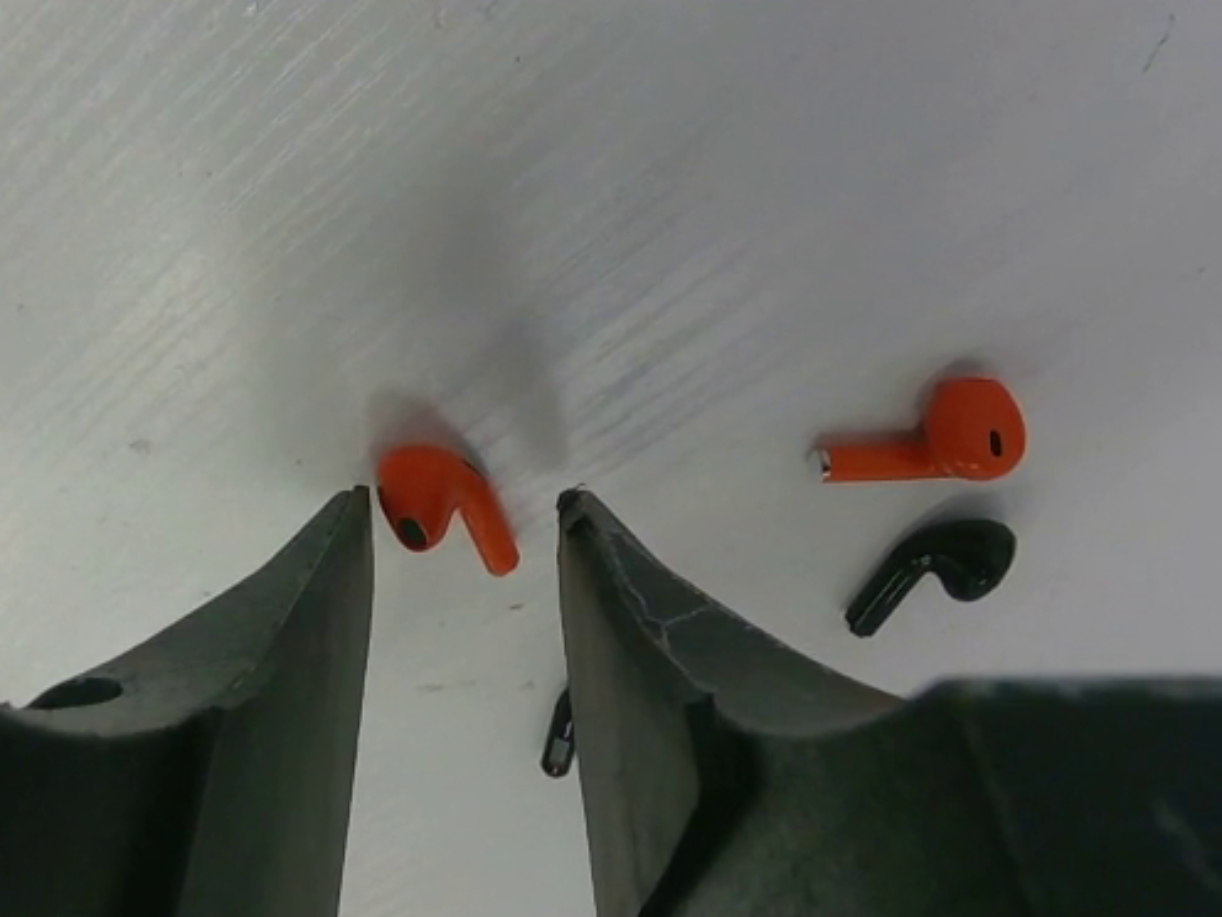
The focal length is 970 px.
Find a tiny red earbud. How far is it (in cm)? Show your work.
Pixel: (432, 484)
Edges: (440, 541), (464, 460)
Size in pixels = sqrt((464 - 440)**2 + (541 - 460)**2) = 84 px
Physical size ~ 1.3 cm
Distance from the camera = focal length * physical size / size in pixels = 970 * 1.3 / 84 = 15.0 cm
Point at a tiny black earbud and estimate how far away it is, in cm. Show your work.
Pixel: (967, 555)
Edges: (858, 594), (1015, 542)
Size in pixels = sqrt((1015 - 858)**2 + (594 - 542)**2) = 165 px
Physical size ~ 2.8 cm
Distance from the camera = focal length * physical size / size in pixels = 970 * 2.8 / 165 = 16.5 cm
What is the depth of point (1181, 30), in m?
0.13
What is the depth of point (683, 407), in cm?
15.2
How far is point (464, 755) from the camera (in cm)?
19.1
